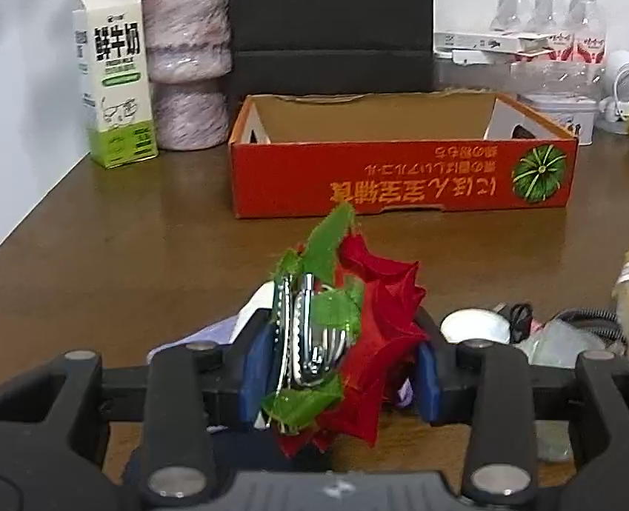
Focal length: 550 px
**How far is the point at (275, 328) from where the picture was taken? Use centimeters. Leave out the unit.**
13.1

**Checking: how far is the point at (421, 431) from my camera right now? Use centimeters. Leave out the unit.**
26.6

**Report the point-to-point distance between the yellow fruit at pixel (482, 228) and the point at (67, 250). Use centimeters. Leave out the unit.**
yellow fruit not visible

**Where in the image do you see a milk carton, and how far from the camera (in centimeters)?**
(116, 84), 61.4 centimeters

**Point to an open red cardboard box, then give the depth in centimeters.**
(402, 167), 48.1 centimeters

